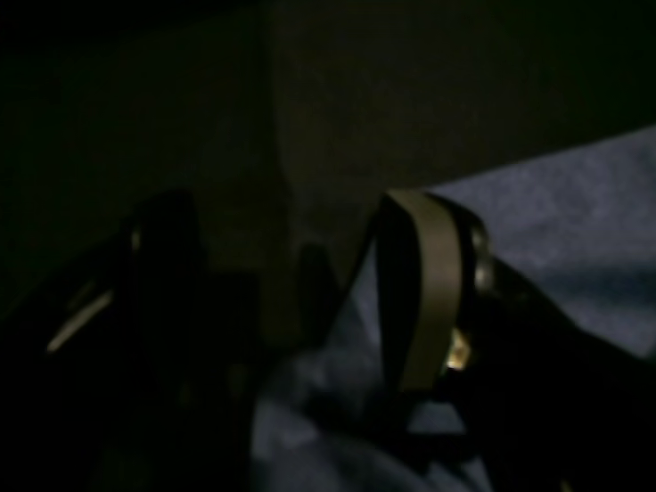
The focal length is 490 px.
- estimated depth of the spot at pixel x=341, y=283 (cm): 21
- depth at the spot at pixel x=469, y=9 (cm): 26
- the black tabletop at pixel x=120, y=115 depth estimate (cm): 27
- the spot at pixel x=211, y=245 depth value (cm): 23
